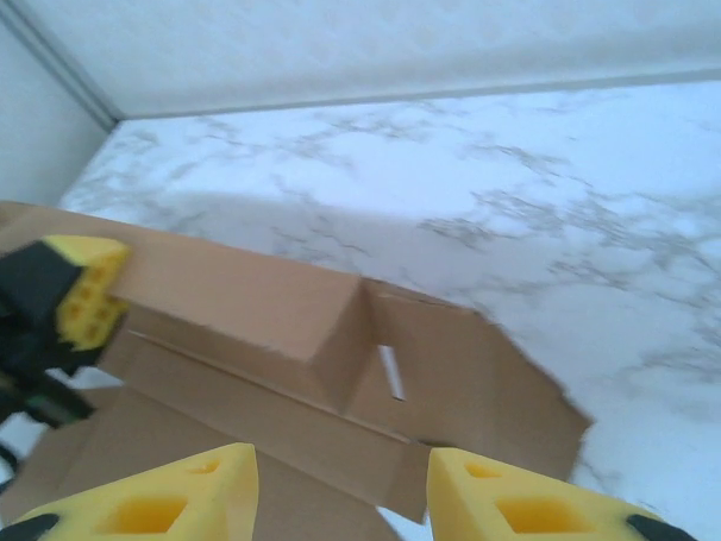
1. Along the viewing direction, how far away is the box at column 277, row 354 (centimetres)? Return JSON.
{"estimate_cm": 20.0}
2. what sideways move puts the gripper in line with the box (centimetres)? Return JSON. Use signs: + is left.
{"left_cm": 2.8}
